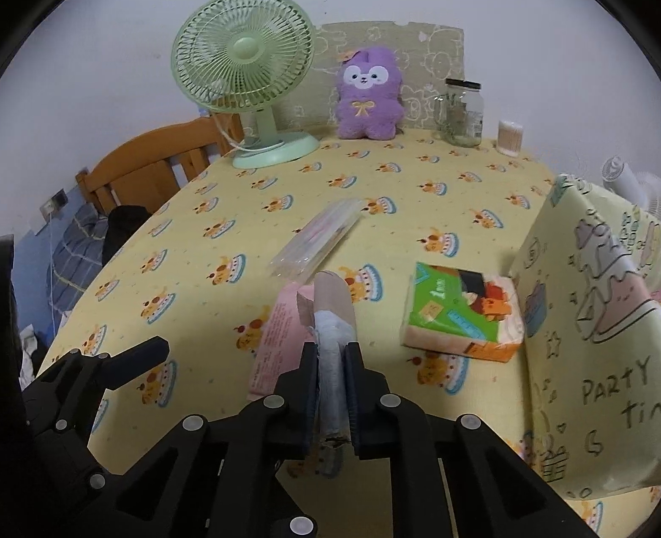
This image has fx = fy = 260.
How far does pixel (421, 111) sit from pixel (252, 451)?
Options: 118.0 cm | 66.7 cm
66.7 cm
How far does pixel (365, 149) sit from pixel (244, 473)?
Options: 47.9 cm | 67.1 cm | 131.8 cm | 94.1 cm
47.9 cm
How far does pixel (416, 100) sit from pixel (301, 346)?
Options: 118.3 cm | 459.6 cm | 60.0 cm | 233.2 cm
60.0 cm
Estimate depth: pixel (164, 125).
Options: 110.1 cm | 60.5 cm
60.5 cm
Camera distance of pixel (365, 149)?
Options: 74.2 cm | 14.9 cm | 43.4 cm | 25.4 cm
43.4 cm
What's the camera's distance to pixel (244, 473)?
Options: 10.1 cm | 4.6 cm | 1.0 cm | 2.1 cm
4.6 cm
